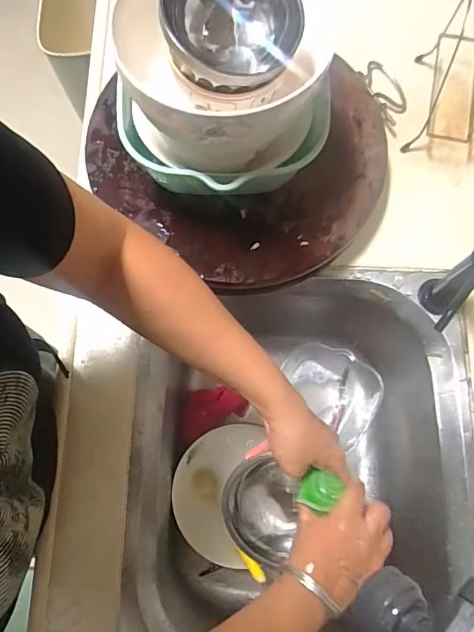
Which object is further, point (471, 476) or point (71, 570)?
point (471, 476)

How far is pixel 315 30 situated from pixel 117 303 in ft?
2.141

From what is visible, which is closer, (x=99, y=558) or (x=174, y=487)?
(x=99, y=558)

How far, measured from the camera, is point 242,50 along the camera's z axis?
1.455 feet

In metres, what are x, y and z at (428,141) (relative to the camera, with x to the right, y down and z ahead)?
(0.254, -0.228, 0.636)

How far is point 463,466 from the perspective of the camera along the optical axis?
509mm

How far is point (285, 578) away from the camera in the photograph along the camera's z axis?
0.373m

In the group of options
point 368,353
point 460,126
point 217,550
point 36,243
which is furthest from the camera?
point 368,353

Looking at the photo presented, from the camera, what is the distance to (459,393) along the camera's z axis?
21.01 inches

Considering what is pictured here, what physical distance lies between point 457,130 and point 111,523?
690 mm

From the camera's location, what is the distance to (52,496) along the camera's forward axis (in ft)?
1.467

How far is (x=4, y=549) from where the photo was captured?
24.1 centimetres

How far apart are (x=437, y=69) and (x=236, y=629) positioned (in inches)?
30.01

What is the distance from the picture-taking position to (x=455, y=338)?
55.0 cm

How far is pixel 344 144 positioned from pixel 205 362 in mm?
368

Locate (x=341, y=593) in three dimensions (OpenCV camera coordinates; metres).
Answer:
(0.091, 0.252, 0.368)

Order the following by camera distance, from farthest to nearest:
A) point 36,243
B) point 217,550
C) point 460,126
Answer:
point 460,126 > point 217,550 > point 36,243

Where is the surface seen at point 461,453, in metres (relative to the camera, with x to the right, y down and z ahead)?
(0.261, 0.169, 0.516)

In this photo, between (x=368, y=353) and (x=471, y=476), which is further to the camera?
(x=368, y=353)

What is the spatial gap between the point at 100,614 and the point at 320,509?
0.863 ft

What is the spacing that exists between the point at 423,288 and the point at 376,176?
5.99 inches

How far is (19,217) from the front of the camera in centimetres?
24.9

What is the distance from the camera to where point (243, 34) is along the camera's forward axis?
1.439 ft
